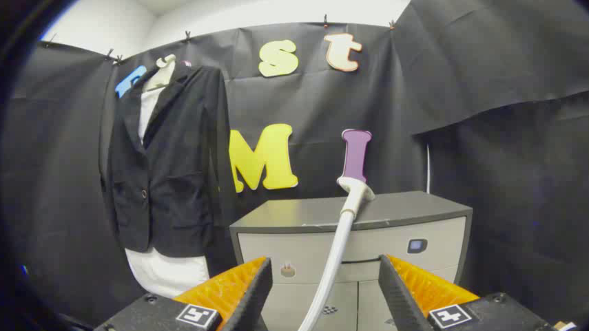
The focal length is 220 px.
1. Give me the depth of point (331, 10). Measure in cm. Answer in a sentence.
Along the camera's viewing axis, point (331, 10) is 102.3 cm out.
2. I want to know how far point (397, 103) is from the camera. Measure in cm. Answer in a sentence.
Along the camera's viewing axis, point (397, 103) is 95.5 cm out.
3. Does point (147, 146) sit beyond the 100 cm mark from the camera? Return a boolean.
False
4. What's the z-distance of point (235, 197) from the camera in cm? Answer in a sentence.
Seen from the camera, point (235, 197) lies at a depth of 61.3 cm.
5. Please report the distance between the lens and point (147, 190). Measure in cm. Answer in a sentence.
In camera coordinates, point (147, 190) has a depth of 52.6 cm.
